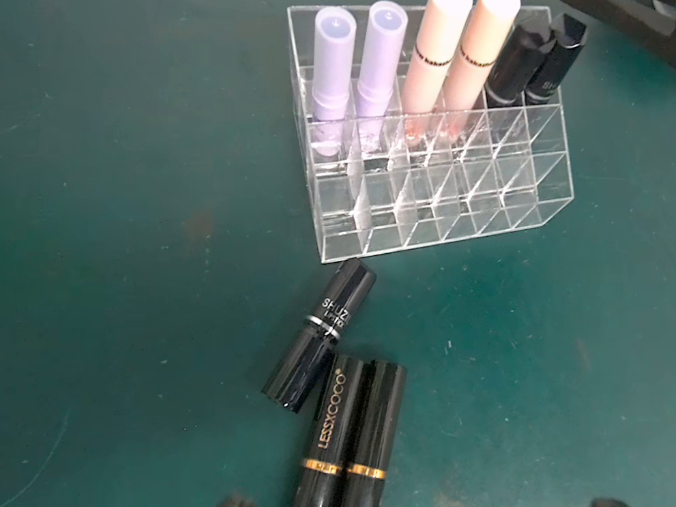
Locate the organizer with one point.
(449, 233)
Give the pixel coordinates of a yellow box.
I can't find the yellow box in this picture.
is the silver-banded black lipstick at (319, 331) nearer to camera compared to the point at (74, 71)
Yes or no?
Yes.
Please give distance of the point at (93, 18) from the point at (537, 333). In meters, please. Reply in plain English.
That's roughly 0.31 m.
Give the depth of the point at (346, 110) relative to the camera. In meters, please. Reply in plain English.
0.22 m or so.
